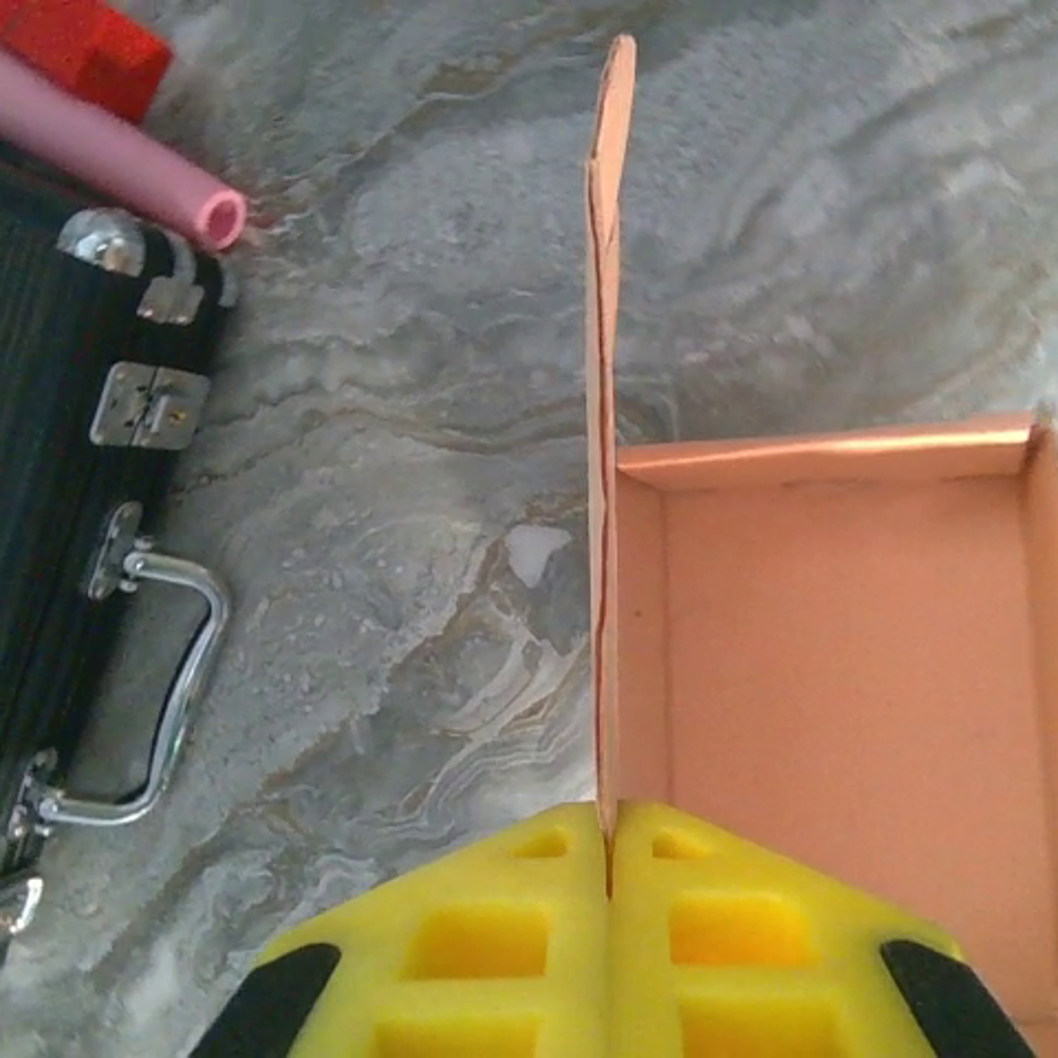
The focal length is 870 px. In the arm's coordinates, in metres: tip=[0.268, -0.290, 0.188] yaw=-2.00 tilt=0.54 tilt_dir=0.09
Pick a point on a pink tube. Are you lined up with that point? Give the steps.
Pink tube: at (78, 155)
Going straight down, the gripper lands at: (762, 661)
Offset right in the image ~ -0.222 m
Offset up in the image ~ 0.162 m
Image right, in the arm's axes = (cos(yaw), sin(yaw)) = (cos(-2.00), sin(-2.00)) = (-0.416, -0.909)
Image up, in the arm's axes = (-sin(yaw), cos(yaw)) = (0.909, -0.416)
Move = offset right * image right + offset up * image up = -0.222 * (-0.416, -0.909) + 0.162 * (0.909, -0.416) = (0.240, 0.134) m
Target = tip + move = (0.268, -0.290) + (0.240, 0.134) = (0.508, -0.156) m
Distance to move = sqrt(0.240**2 + 0.134**2) = 0.275 m
Lined up (within 0.02 m)? 0.275 >= 0.02, so no
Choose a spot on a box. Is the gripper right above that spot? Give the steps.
Box: at (847, 686)
Going straight down, the gripper lands at: (762, 661)
Offset right in the image ~ 0.024 m
Offset up in the image ~ -0.006 m
Image right, in the arm's axes = (cos(yaw), sin(yaw)) = (cos(-2.00), sin(-2.00)) = (-0.416, -0.909)
Image up, in the arm's axes = (-sin(yaw), cos(yaw)) = (0.909, -0.416)
Move = offset right * image right + offset up * image up = 0.024 * (-0.416, -0.909) + (-0.006) * (0.909, -0.416) = (-0.015, -0.019) m
Target = tip + move = (0.268, -0.290) + (-0.015, -0.019) = (0.253, -0.309) m
Distance to move = sqrt((-0.015)**2 + (-0.019)**2) = 0.024 m
Lined up (within 0.02 m)? 0.024 >= 0.02, so no
